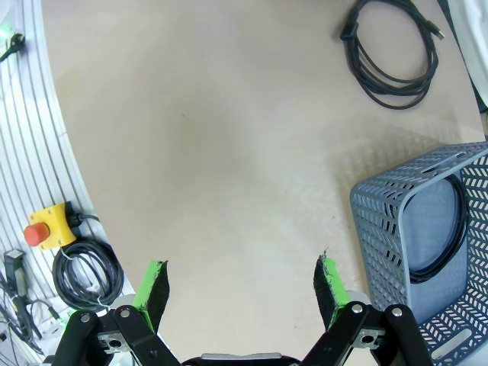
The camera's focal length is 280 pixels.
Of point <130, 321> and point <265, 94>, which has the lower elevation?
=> point <265, 94>
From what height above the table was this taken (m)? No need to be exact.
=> 0.32 m
